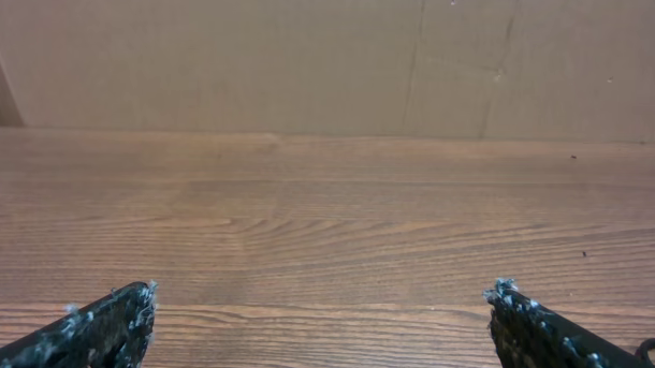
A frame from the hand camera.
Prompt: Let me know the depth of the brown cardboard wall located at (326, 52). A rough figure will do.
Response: I'd say 56 cm.

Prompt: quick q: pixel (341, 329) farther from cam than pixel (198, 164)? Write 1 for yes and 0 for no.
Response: 0

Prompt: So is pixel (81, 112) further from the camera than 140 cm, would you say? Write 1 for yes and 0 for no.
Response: 0

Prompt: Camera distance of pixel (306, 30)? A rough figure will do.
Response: It's about 54 cm away.

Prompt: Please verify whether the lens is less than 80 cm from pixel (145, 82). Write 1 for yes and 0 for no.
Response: 1

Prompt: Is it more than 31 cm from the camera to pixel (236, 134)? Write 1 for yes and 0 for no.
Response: 1

